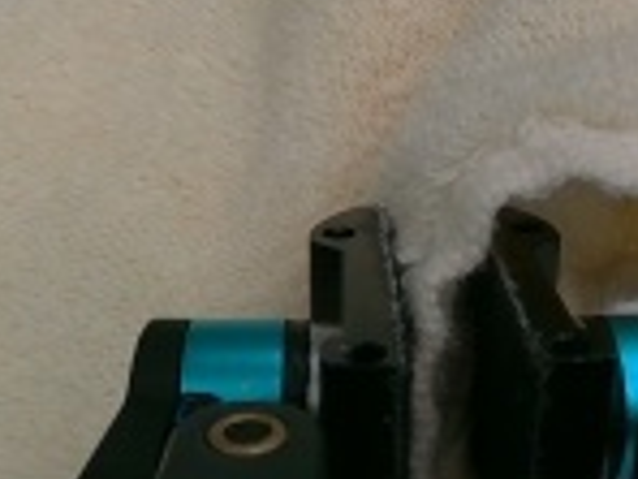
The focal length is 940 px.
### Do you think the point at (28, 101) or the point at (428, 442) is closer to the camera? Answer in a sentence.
Comparing how far the point at (28, 101) and the point at (428, 442) are from the camera, the nearer is the point at (428, 442).

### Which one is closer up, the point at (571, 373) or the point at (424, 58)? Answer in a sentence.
Between the point at (571, 373) and the point at (424, 58), the lens is nearest to the point at (571, 373).

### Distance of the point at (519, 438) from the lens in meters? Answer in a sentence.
The depth of the point at (519, 438) is 0.081 metres.

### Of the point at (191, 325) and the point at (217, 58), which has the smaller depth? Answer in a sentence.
Between the point at (191, 325) and the point at (217, 58), the one closer to the camera is the point at (191, 325).

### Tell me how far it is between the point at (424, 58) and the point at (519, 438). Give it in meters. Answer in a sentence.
Between the point at (424, 58) and the point at (519, 438), the distance is 0.058 metres.

